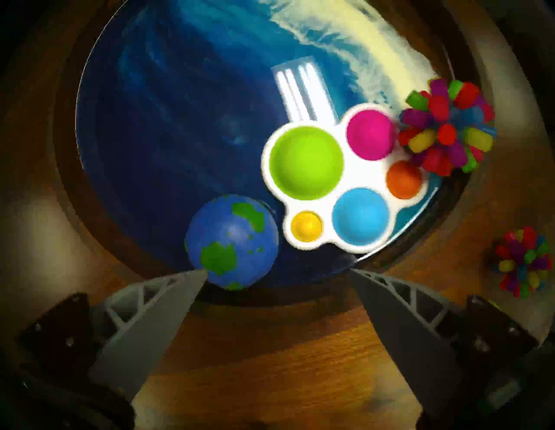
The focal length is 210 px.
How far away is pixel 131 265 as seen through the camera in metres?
0.158

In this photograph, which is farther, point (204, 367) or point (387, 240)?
point (204, 367)

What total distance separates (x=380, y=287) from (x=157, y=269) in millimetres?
175

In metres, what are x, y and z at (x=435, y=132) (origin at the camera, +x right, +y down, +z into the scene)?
(0.109, -0.057, 0.129)

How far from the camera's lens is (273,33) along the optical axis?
6.74 inches

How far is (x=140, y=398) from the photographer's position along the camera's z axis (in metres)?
0.211

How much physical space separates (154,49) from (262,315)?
26.4cm

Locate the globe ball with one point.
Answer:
(232, 241)

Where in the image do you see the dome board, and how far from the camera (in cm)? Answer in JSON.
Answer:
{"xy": [342, 177], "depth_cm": 17.2}

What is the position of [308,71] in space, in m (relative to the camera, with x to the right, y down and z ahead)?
(0.028, -0.127, 0.173)

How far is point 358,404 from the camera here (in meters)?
0.204

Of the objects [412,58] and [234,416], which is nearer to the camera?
[412,58]

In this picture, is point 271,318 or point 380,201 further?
point 380,201

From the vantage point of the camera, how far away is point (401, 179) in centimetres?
16.8

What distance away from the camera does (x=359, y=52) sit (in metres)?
0.171

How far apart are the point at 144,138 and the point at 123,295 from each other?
16.5 centimetres

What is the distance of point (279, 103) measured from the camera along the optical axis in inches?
6.92

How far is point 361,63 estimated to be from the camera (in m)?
0.172

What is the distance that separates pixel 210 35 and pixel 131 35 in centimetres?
9.5
